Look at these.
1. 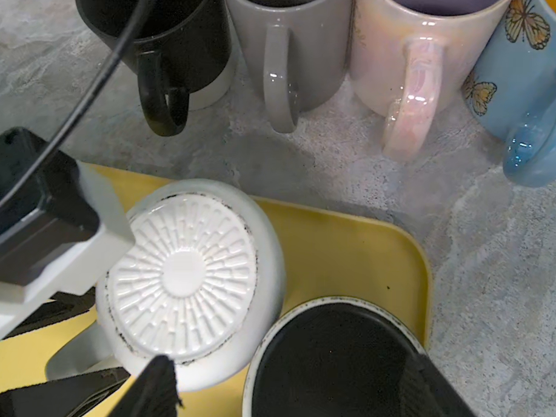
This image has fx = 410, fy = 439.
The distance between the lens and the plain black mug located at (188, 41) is 238 millimeters.
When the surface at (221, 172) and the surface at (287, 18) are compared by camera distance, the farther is the surface at (221, 172).
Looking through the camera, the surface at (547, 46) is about 196 millimeters away.
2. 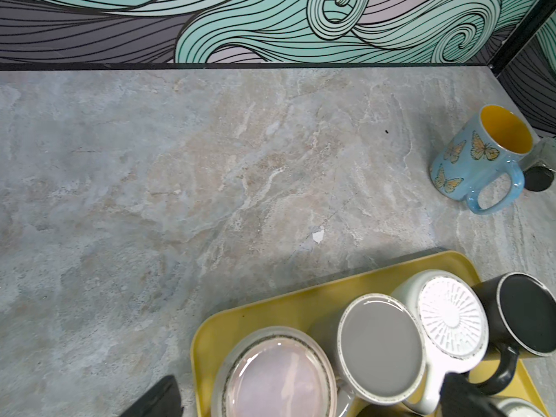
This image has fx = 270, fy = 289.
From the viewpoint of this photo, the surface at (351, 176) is 422 millimeters away.
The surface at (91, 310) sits 298 millimeters from the camera.
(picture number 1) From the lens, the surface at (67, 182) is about 125 millimeters away.
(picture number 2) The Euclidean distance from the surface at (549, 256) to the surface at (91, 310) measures 648 millimeters.
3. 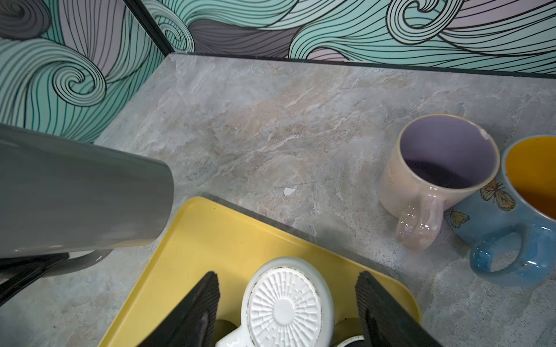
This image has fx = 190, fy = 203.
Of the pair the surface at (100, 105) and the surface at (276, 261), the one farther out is the surface at (100, 105).
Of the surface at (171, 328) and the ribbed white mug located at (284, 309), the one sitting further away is the ribbed white mug located at (284, 309).
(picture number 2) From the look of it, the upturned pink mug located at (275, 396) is 175 millimeters from the camera.
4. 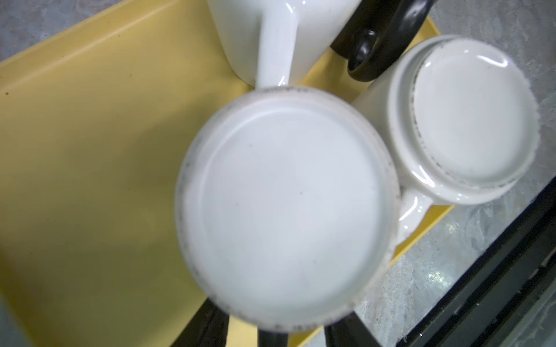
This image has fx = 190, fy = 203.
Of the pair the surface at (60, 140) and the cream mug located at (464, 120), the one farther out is the surface at (60, 140).
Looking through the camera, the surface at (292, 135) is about 59 millimeters away.
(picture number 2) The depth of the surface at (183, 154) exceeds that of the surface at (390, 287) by 62 millimeters.
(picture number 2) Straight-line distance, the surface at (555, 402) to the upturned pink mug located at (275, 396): 395 millimeters.
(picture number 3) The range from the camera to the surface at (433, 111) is 349 millimeters.
